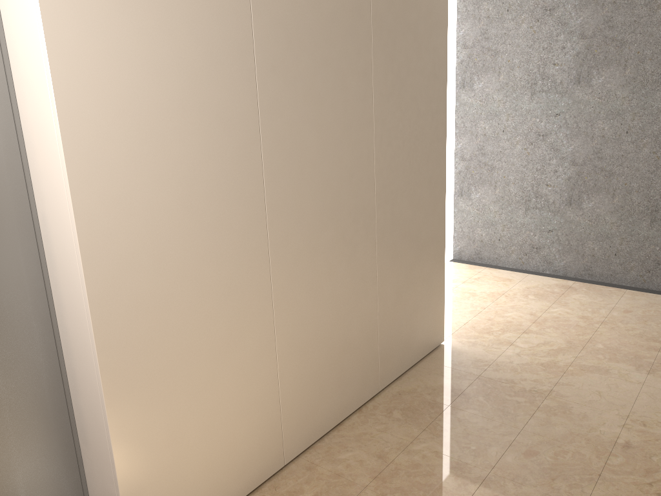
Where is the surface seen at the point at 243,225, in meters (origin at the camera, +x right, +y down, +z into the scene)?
(-0.34, -0.09, 2.23)

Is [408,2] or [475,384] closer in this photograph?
[408,2]

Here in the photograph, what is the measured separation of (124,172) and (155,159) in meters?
0.12

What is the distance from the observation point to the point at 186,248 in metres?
2.03

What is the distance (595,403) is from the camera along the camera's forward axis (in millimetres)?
3062

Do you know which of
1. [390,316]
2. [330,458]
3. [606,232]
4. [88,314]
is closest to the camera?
[88,314]

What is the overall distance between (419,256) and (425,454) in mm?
1178

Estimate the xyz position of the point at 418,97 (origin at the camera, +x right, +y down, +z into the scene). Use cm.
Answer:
(49, -83, 316)

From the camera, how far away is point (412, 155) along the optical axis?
3196 mm

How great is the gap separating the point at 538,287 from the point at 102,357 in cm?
389

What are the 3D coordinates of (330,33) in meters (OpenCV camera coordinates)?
(0.00, -0.93, 2.50)

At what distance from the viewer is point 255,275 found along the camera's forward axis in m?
2.32

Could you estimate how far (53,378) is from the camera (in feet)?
6.31

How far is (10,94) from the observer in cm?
171

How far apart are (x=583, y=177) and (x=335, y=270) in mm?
2981

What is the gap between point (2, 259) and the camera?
1.73 m

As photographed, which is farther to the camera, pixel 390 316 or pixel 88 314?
pixel 390 316

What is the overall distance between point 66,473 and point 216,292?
2.66 feet

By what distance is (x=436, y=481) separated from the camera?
2514 millimetres

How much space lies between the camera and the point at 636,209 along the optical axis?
4.59 meters

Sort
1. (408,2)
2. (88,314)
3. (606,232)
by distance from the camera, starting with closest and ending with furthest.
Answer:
(88,314), (408,2), (606,232)

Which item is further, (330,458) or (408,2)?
(408,2)

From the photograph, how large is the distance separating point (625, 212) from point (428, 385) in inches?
98.2
